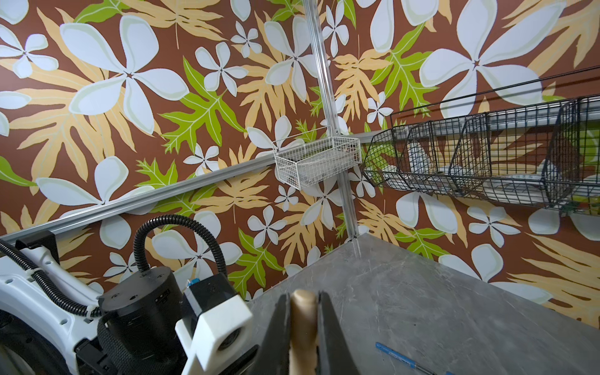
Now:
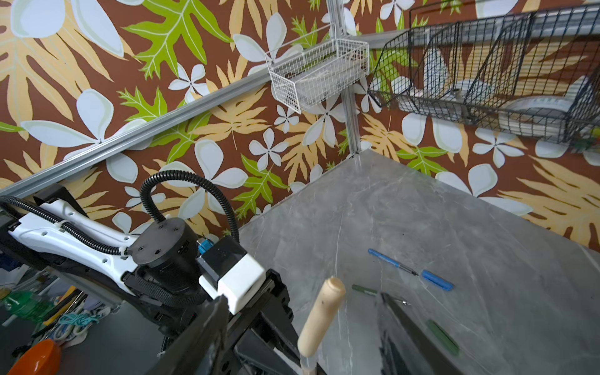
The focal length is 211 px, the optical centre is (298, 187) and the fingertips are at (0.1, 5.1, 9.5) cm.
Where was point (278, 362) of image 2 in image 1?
out of view
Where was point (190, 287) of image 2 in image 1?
[155, 355]
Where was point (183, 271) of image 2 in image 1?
[154, 327]
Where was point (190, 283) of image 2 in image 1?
[157, 349]
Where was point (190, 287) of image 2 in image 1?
[154, 355]
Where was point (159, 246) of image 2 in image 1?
[136, 292]
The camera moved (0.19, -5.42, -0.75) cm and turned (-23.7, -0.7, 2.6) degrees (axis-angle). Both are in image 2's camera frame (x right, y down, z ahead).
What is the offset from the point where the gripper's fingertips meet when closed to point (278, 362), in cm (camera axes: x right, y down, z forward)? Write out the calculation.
In image 1: out of view, so can't triangulate
Depth: about 18.2 cm
Right of the camera: about -1.7 cm
Down from the camera: about 14.2 cm
Offset = (right, down, depth) - fingertips = (-1.7, 14.2, 18.2) - (0.1, 5.1, 9.5) = (-1.8, 9.1, 8.7) cm
Would closing now pinch that exact spot? no
